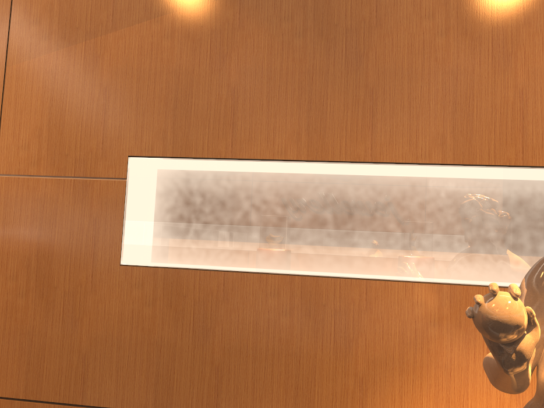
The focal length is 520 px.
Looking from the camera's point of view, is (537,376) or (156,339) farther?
(156,339)

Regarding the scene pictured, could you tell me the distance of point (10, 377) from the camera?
193cm

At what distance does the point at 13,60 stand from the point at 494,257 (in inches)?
76.3

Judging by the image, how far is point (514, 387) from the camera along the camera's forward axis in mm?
1073

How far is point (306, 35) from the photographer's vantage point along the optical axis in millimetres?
1872

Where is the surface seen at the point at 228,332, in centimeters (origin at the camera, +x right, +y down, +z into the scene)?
(-15, 45, 182)

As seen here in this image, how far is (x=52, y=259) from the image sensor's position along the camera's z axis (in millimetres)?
1948

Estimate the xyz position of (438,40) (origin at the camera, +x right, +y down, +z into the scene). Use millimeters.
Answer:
(583, -572, 1797)

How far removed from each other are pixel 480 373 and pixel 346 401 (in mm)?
447

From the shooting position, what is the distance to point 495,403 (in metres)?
1.67

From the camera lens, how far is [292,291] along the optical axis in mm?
1799

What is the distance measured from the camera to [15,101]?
79.9 inches

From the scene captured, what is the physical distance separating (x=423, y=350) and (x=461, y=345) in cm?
12

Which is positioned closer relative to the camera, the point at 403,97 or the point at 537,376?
the point at 537,376

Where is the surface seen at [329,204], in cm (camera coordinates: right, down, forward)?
(20, 0, 181)

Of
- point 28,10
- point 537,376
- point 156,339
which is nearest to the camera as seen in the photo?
point 537,376

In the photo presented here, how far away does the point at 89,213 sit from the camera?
6.37ft

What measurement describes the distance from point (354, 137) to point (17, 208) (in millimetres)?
1301

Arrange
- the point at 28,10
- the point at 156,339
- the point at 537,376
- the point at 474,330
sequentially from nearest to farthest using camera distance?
the point at 537,376 → the point at 474,330 → the point at 156,339 → the point at 28,10

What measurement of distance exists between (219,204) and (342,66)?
0.66m

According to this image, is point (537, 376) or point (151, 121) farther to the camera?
point (151, 121)

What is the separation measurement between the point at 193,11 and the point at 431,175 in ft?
3.50

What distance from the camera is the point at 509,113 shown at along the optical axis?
1.74m
